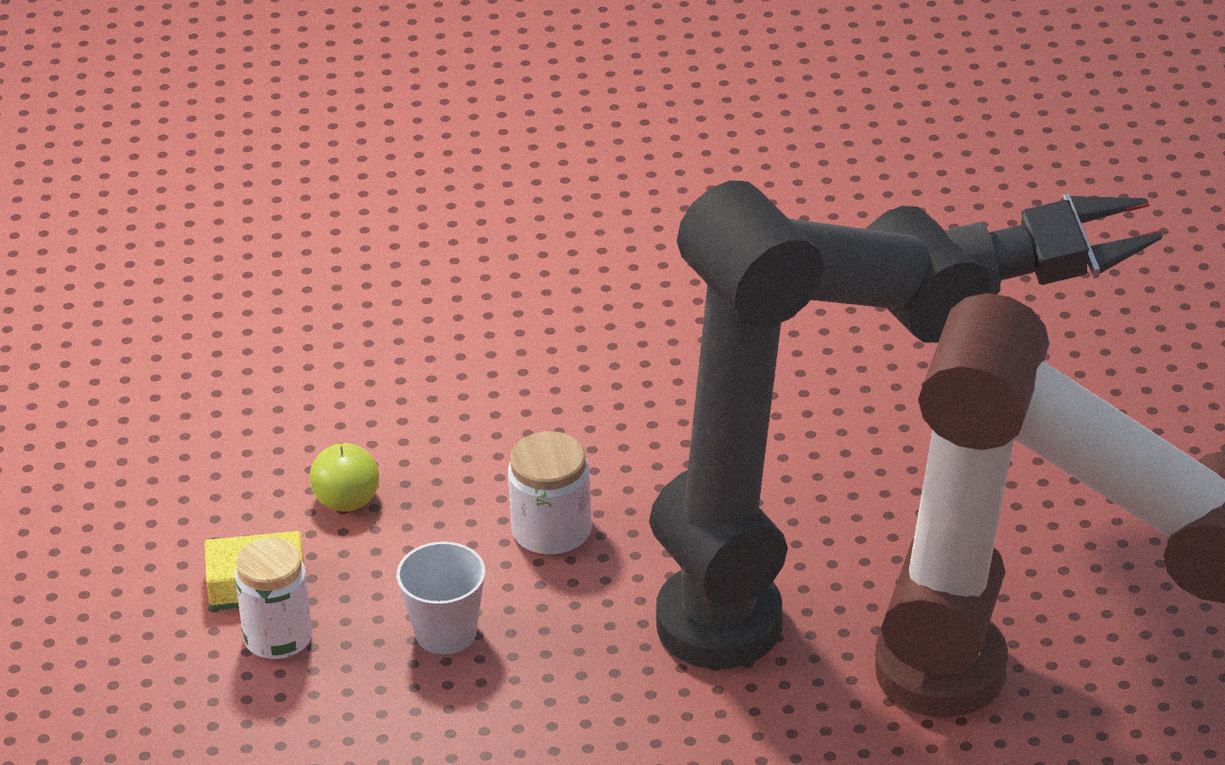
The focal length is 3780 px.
what is distance of pixel <970, 639> to the camera
No need to be exact. -> Approximately 12 ft
Tell me the distance from the camera to the jar @ <273, 599>. No need to be exact. -> Approximately 12 ft
What's the depth to the cup @ <442, 595>? No need to be exact. -> Approximately 12 ft
quick check: pixel <507, 228> or pixel <975, 737> closer to cam? -> Pixel <975, 737>
